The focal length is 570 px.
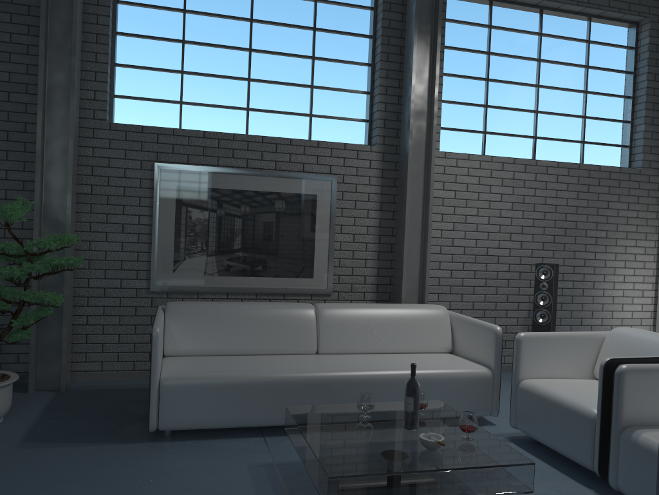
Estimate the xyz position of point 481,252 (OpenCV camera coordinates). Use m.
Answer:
(1.40, 0.05, 5.26)

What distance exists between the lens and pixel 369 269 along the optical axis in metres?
4.98

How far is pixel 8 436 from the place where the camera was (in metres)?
3.22

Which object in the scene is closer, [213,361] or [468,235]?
[213,361]

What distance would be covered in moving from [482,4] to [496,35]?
12.4 inches

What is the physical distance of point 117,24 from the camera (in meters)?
4.57

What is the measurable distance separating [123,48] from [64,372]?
256 centimetres

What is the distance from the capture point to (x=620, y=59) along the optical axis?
5804 millimetres

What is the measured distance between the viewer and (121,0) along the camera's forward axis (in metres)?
4.56

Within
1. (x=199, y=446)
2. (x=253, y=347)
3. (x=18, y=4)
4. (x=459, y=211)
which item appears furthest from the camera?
(x=459, y=211)

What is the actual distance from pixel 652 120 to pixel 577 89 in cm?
81

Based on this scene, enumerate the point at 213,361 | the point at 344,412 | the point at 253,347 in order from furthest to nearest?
1. the point at 253,347
2. the point at 213,361
3. the point at 344,412

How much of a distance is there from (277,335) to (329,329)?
38 cm

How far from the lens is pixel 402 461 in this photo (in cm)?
235

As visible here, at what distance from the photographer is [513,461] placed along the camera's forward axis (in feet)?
7.88

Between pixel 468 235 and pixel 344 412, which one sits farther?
pixel 468 235

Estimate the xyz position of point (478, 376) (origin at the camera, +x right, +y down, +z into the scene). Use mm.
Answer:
(976, 841, 3737)

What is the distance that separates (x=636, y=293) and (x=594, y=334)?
2.43 meters

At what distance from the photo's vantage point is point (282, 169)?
4756mm

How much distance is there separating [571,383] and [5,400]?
339 centimetres

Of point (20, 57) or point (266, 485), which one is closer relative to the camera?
point (266, 485)

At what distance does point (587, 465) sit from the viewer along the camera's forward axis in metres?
2.95

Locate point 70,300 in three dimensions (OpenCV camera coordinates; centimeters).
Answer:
(-190, 38, 418)
